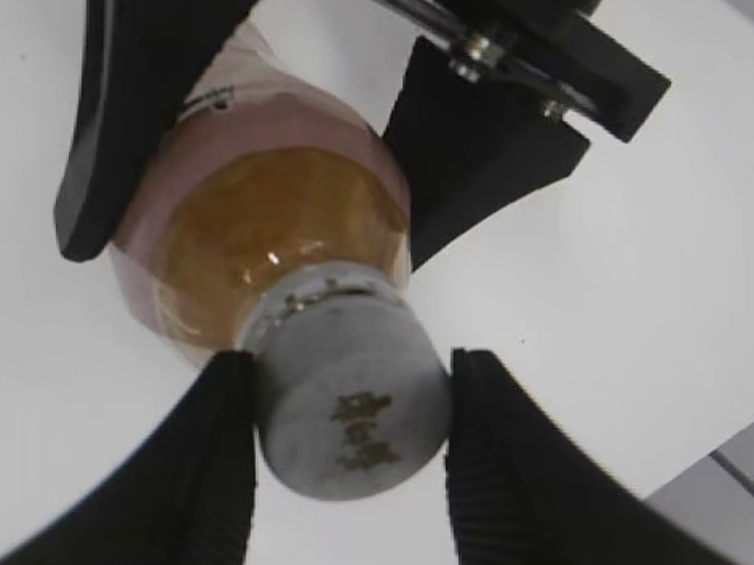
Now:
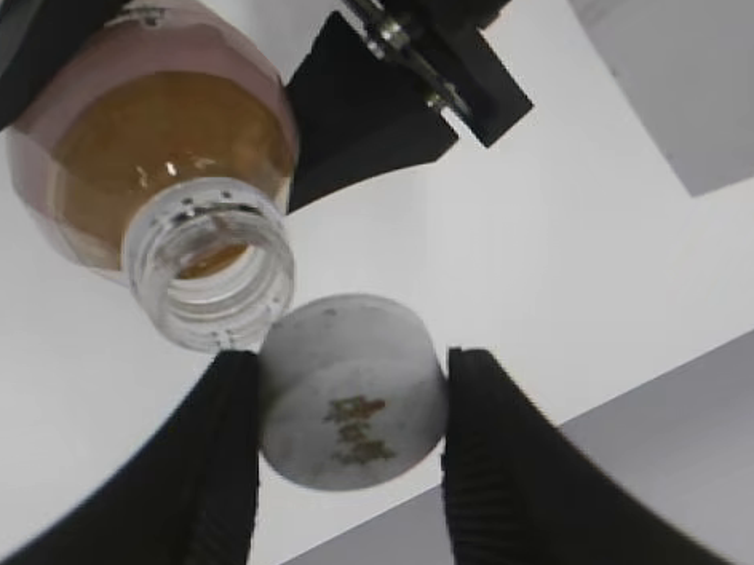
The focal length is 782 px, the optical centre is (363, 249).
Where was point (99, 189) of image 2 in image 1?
[203, 296]
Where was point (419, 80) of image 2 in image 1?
[527, 91]
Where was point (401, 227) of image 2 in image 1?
[547, 236]
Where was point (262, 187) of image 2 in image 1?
[374, 258]
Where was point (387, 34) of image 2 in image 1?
[476, 53]
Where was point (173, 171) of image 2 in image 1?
[276, 260]
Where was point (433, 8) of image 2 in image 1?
[522, 10]
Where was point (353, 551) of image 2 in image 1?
out of view
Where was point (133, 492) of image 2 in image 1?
on the gripper
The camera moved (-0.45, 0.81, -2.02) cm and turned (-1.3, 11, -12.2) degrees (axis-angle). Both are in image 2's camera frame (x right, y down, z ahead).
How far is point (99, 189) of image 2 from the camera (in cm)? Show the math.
In image 1: (203, 296)
Lens distortion: small
Corrected for the turn = (203, 296) rotated by (1.3, -11, 12.2) degrees = (34, 227)
Parallax in x = 34 - 99 = -65 px
Pixels from centre = 34 - 363 = -329 px
Depth = (focal length · move right - pixels from centre · move ahead) / parallax = (782 · (-0.45) - (-329) · (-2.02)) / (-65) = (-351.9 - 664.58) / (-65) = -1016.48 / (-65) = 15.6 cm
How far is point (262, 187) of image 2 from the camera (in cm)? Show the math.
In image 1: (374, 258)
Lens distortion: small
Corrected for the turn = (374, 258) rotated by (1.3, -11, 12.2) degrees = (223, 226)
Parallax in x = 223 - 262 = -39 px
Pixels from centre = 223 - 363 = -140 px
Depth = (focal length · move right - pixels from centre · move ahead) / parallax = (782 · (-0.45) - (-140) · (-2.02)) / (-39) = (-351.9 - 282.8) / (-39) = -634.7 / (-39) = 16.3 cm
